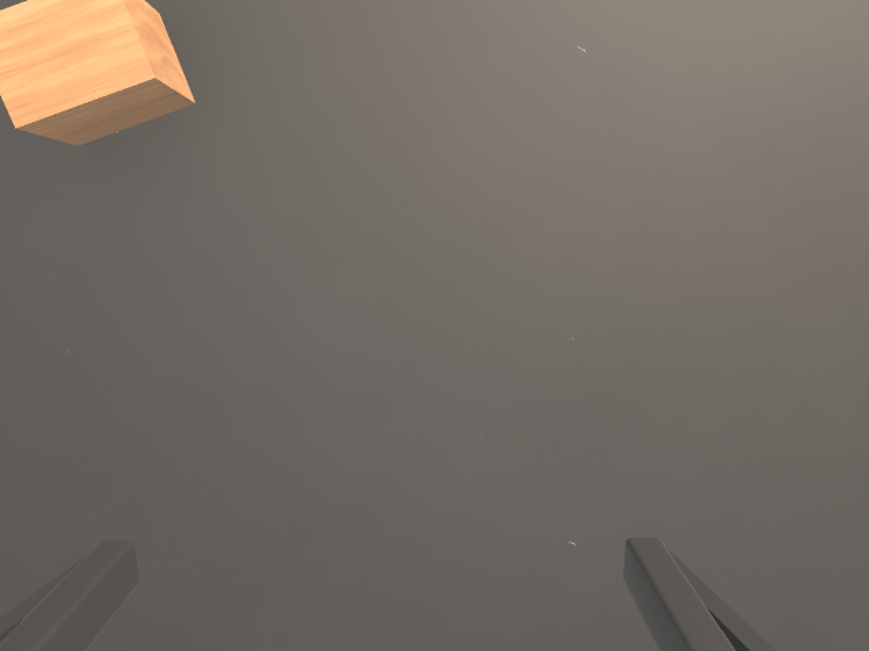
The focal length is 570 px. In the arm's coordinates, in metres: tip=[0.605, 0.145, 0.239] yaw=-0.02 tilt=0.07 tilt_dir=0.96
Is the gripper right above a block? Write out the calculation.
Block: pixel (87, 68)
Going straight down, the gripper lands at: (398, 374)
Offset right in the image ≈ -0.098 m
Offset up in the image ≈ 0.112 m
Image right, in the arm's axes = (cos(yaw), sin(yaw)) = (cos(-0.02), sin(-0.02)) = (1.000, -0.020)
Image up, in the arm's axes = (-sin(yaw), cos(yaw)) = (0.020, 1.000)
Move = offset right · image right + offset up · image up = -0.098 · (1.000, -0.020) + 0.112 · (0.020, 1.000) = (-0.096, 0.114) m
Target = tip + move = (0.605, 0.145) + (-0.096, 0.114) = (0.509, 0.259) m
Length of the move = √((-0.096)² + 0.114²) = 0.149 m
Lined up (within 0.02 m)? 0.149 ≥ 0.02, so no
